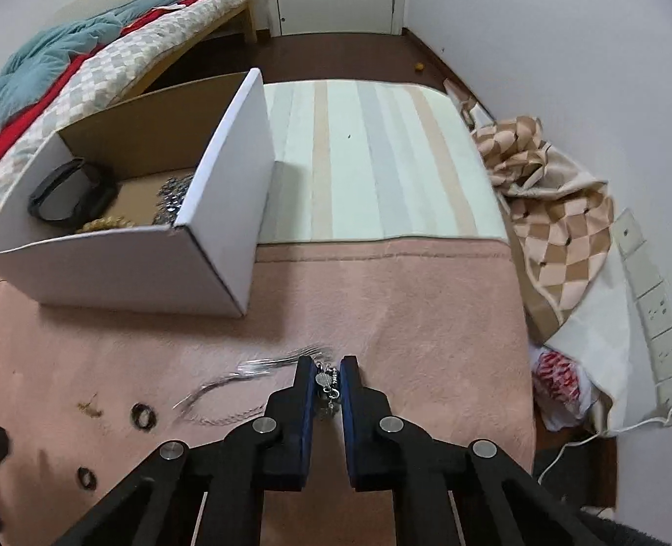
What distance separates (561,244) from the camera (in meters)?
0.459

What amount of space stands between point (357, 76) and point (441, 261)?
1.397 m

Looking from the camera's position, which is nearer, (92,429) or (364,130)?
(92,429)

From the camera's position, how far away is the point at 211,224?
3.76 inches

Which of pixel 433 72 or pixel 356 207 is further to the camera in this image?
pixel 433 72

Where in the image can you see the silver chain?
[327, 381]

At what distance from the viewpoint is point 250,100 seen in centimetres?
12.7

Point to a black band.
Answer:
(70, 196)

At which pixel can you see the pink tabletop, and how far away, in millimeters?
(426, 309), 142 millimeters

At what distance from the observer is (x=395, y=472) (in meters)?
0.059

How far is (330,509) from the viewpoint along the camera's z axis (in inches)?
3.78

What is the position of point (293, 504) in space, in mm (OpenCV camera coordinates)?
(-17, 95, 97)

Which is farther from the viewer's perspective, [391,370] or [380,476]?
[391,370]

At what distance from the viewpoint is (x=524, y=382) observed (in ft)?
0.402

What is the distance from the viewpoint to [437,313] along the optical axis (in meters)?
0.141

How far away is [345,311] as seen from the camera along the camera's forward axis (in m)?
0.142

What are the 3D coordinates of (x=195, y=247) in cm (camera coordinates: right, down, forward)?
(-4.4, -0.9, 8.8)

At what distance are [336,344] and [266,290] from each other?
4.4 cm

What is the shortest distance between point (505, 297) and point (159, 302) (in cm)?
17.8

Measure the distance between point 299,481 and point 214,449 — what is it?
2.4cm
